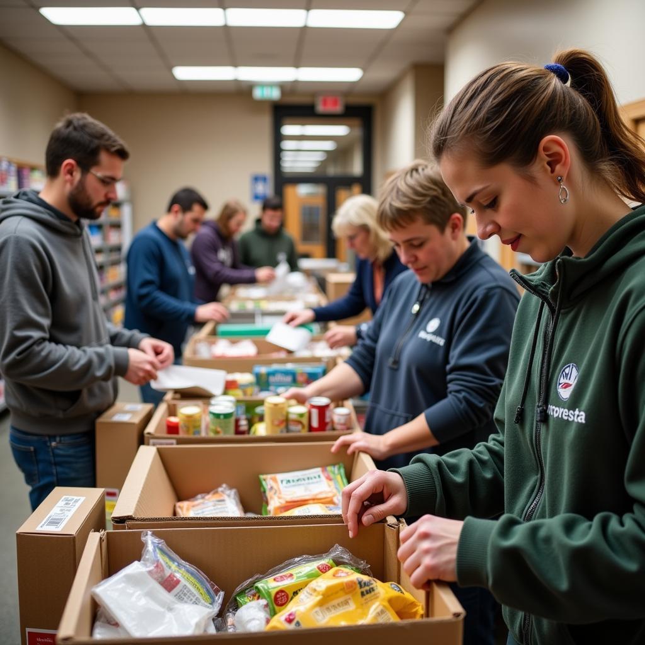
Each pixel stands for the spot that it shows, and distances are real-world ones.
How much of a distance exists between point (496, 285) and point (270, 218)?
4818 mm

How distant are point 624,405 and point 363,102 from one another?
9.92 metres

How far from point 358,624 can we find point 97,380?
4.37 ft

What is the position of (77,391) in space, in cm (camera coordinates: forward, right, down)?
(210, -82, 23)

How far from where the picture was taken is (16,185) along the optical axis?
20.0ft

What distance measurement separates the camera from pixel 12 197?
209cm

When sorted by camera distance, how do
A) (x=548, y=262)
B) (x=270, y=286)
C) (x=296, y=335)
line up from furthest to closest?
(x=270, y=286) → (x=296, y=335) → (x=548, y=262)

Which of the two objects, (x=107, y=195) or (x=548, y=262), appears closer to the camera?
(x=548, y=262)

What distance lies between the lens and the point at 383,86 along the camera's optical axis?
362 inches

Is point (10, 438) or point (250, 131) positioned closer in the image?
point (10, 438)

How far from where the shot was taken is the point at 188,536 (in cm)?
126

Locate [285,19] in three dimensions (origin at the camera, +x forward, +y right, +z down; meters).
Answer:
(5.96, -0.35, -2.86)

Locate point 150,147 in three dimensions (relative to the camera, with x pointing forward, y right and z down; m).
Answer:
(9.92, -2.70, -2.76)

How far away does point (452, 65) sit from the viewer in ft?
21.2

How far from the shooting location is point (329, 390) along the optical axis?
2240 millimetres

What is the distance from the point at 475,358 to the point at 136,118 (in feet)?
30.6

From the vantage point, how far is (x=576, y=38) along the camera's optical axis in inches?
157

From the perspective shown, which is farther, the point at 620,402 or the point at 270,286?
the point at 270,286

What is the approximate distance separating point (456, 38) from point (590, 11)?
2649 millimetres

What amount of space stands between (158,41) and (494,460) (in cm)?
667

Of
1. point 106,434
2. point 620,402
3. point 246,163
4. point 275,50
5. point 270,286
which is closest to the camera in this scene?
point 620,402

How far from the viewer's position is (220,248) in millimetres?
5699

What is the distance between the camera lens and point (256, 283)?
5.47 metres
